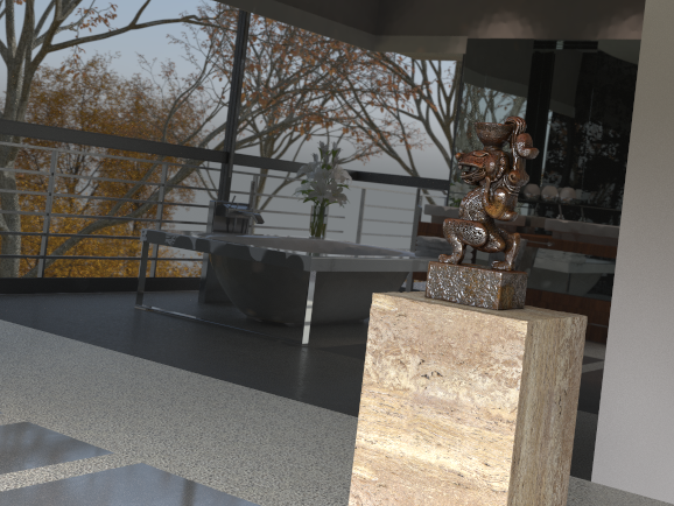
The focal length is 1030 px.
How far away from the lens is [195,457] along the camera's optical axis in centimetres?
330

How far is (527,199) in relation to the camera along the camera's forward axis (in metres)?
3.77

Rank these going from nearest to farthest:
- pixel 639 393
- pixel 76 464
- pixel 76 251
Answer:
pixel 76 464
pixel 639 393
pixel 76 251

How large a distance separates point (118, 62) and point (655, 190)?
269 cm

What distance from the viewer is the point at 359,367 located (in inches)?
164

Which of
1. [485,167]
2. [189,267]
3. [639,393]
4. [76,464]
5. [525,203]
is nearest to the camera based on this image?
[485,167]

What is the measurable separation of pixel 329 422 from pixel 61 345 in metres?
1.57

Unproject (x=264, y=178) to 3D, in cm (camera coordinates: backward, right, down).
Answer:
(-446, -32, -32)

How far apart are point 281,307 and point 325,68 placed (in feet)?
3.36

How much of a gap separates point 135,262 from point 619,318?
2.32m

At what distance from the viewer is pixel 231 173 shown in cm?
456

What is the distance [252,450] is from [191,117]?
5.96 ft

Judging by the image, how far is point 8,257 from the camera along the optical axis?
213 inches

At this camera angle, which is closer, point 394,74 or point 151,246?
point 394,74

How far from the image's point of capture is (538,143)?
375cm

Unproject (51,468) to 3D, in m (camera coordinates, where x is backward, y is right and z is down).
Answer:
(-2.99, -0.82, 0.62)

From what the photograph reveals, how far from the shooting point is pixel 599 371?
143 inches

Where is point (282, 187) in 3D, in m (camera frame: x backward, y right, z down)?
(-4.40, -0.23, -0.28)

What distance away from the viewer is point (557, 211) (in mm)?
3710

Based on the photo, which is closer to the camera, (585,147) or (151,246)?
(585,147)

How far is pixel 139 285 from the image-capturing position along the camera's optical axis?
4.87 m

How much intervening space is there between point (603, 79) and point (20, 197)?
3149 millimetres

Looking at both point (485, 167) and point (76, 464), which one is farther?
point (76, 464)
